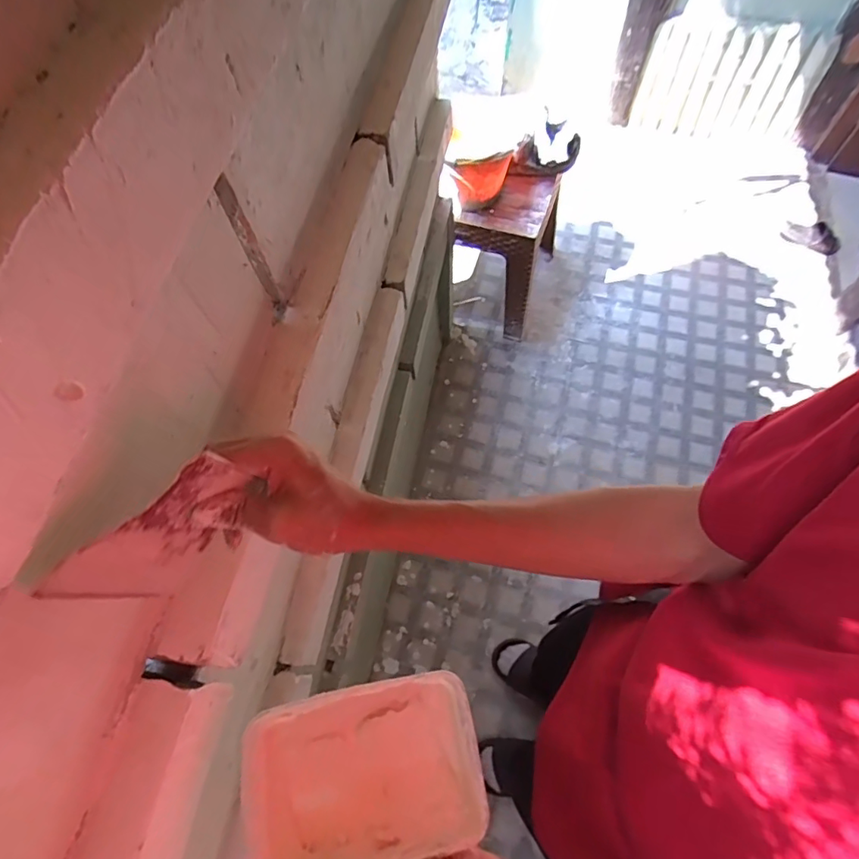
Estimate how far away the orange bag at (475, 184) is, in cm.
137.4
